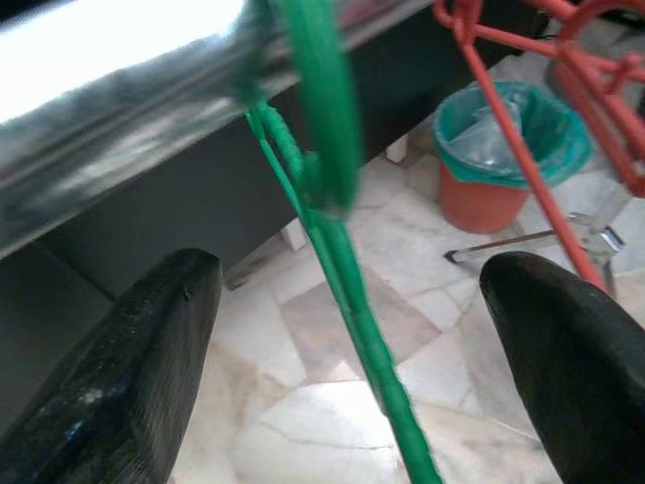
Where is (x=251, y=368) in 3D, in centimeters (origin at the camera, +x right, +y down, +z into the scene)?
(-15.8, 26.7, 85.7)

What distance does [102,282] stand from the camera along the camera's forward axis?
0.56 m

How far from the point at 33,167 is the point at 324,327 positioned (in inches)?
32.72

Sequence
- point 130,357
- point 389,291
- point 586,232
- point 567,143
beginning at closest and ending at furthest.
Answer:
point 130,357, point 586,232, point 567,143, point 389,291

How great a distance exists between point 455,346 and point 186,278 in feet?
2.73

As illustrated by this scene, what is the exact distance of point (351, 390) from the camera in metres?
0.81

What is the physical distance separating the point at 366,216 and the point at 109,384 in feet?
3.25

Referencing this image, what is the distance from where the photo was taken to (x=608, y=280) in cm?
63.0

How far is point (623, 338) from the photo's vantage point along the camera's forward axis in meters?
0.06

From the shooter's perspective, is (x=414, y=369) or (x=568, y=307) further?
(x=414, y=369)

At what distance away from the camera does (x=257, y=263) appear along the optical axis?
1.00 metres

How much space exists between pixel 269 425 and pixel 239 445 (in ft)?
0.22

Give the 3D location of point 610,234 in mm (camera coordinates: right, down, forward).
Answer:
(401, -11, 571)

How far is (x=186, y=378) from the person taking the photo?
0.08 meters

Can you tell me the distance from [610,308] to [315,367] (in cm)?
81.5

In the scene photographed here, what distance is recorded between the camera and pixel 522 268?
86 mm

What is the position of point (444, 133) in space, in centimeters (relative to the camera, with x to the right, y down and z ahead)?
(25.0, -22.9, 85.6)

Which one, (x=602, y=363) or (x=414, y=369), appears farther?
(x=414, y=369)

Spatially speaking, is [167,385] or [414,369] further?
[414,369]

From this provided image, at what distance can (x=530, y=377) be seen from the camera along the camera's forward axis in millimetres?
79

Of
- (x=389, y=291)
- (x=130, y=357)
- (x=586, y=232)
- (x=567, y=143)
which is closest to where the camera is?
(x=130, y=357)

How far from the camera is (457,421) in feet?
2.48

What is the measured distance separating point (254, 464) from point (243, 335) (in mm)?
257
